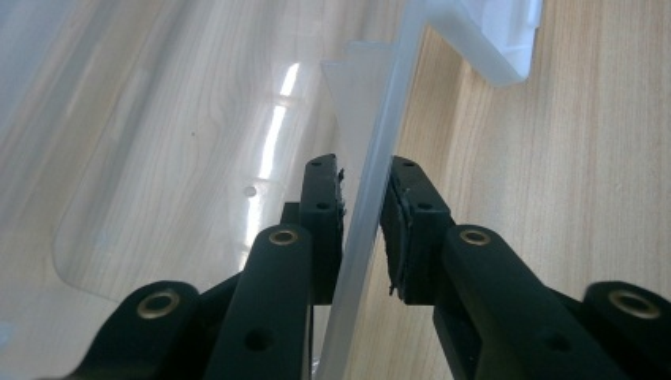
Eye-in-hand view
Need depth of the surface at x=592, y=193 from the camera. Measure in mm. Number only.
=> 156
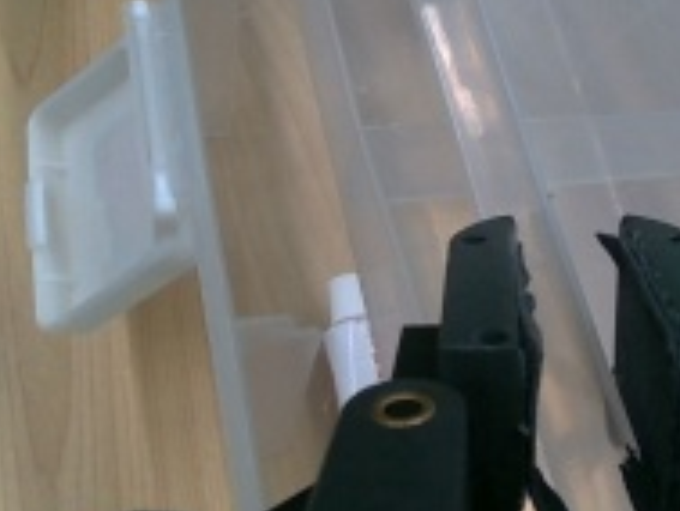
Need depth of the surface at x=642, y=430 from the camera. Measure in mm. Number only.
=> 80
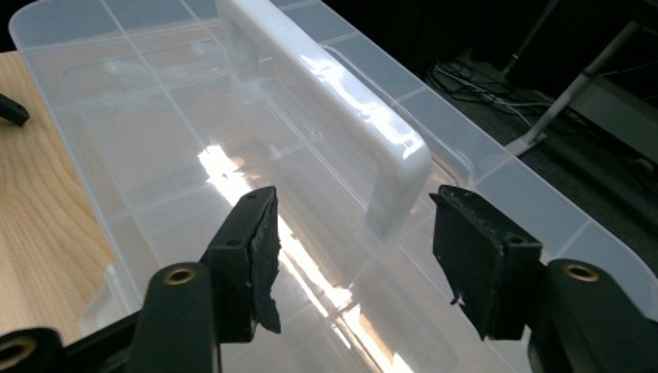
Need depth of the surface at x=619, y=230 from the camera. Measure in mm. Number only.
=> 1330
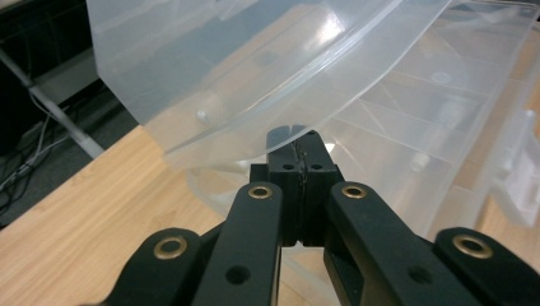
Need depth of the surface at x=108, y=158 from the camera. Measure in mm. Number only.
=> 400
